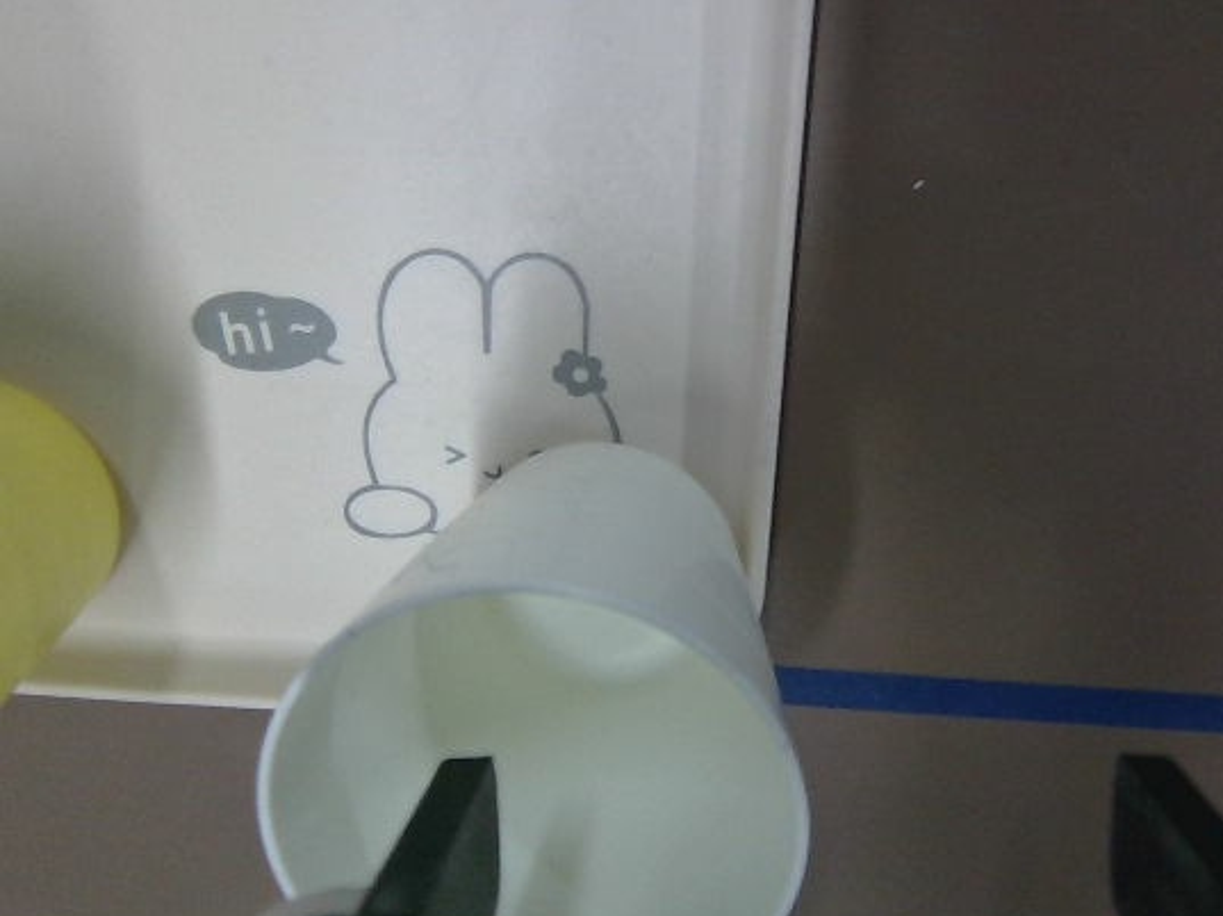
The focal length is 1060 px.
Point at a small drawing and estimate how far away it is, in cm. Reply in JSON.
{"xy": [493, 370], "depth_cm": 21.3}
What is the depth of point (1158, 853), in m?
0.132
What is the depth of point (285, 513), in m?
0.224
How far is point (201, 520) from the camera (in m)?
0.224
